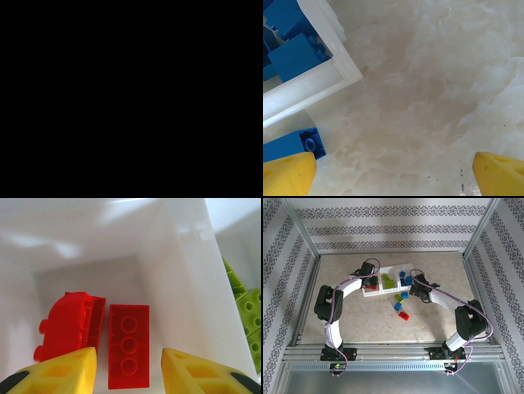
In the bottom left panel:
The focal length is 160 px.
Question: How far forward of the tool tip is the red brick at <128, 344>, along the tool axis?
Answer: 2.5 centimetres

